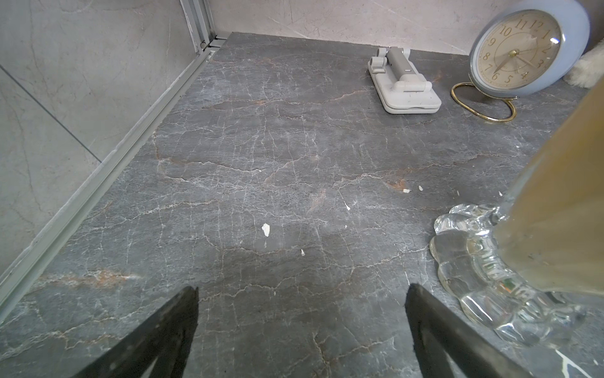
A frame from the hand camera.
(1) Would you be wrong to say the grey folding stand at x=403, y=86 is in neither the centre nor the left of the picture?
(A) yes
(B) no
Solution: B
(2) A hand reaching in from which edge of the photo is less likely to knock the grey folding stand at x=403, y=86, right or left?
(A) left
(B) right
Solution: A
(3) To hold on to the blue clock at x=522, y=48 with a single half-width crop, which side should I cut away, right or left?
(A) right
(B) left
Solution: B
